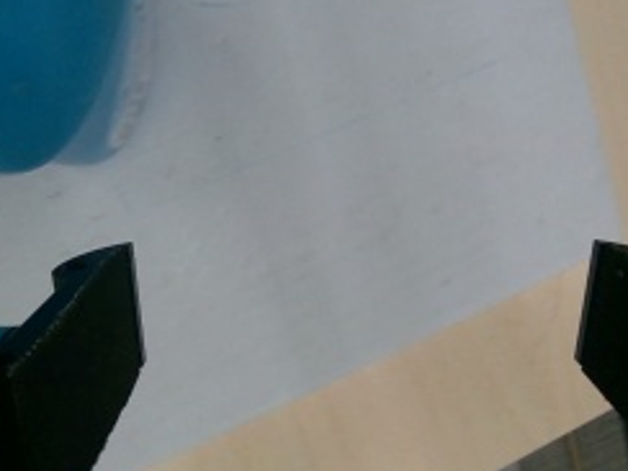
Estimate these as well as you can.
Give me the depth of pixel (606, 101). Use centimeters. About 33.9 cm.
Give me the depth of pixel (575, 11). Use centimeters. About 32.2 cm.
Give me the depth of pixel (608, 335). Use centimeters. About 9.5 cm.
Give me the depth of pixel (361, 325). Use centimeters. About 30.1 cm.
